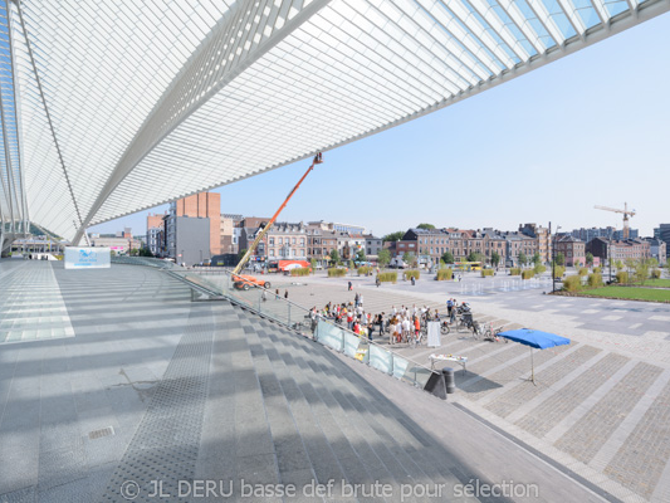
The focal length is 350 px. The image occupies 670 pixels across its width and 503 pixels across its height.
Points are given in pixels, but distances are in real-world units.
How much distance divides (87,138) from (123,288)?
63.9 ft

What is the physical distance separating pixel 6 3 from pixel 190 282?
1529 cm

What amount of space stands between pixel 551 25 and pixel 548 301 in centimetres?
2239

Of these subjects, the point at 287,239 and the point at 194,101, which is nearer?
the point at 194,101

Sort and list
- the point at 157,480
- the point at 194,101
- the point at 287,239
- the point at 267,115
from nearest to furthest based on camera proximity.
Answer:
the point at 157,480 → the point at 194,101 → the point at 267,115 → the point at 287,239

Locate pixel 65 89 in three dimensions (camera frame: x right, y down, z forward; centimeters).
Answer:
(-1718, -1030, 2215)

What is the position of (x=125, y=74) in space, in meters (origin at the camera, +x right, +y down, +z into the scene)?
(-11.96, -10.04, 19.82)

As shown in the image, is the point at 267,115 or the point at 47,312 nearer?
the point at 47,312

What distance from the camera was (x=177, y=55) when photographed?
18211mm

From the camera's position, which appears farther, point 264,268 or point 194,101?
point 264,268

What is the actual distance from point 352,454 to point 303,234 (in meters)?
72.8

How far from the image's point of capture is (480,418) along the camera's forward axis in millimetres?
7912

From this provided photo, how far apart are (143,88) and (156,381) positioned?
72.1 ft

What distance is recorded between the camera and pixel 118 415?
4.13m

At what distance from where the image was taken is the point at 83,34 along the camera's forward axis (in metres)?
16.9

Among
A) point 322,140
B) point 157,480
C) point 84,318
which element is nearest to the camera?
point 157,480

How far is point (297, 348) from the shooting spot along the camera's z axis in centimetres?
896

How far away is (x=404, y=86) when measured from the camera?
18.3m

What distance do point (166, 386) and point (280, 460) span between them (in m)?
2.34

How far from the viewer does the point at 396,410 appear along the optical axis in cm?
664

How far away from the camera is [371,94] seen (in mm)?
19548

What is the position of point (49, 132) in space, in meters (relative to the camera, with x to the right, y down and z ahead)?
(-24.00, -9.97, 29.13)

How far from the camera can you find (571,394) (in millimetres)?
9332
